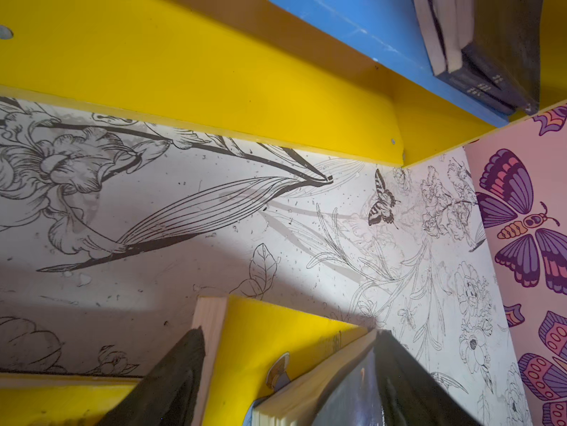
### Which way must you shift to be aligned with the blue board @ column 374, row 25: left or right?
Right.

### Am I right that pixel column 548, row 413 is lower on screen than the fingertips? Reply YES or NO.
YES.

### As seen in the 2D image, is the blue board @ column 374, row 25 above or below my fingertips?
Above.

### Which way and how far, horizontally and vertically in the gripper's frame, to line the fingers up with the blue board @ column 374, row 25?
Right by 5.8 cm, up by 11.7 cm.

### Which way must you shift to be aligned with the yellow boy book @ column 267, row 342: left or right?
Left.

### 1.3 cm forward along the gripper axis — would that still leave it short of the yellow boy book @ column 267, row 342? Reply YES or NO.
YES.

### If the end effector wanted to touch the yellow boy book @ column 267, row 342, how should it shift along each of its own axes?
Left by 1.1 cm, down by 3.7 cm, forward by 2.8 cm.

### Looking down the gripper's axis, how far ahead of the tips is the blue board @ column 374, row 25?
Approximately 12.5 cm.

